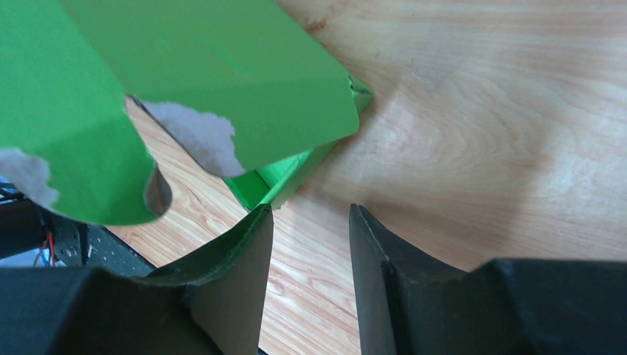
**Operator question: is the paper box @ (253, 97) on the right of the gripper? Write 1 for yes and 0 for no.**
0

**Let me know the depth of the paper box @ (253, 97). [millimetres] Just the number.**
95

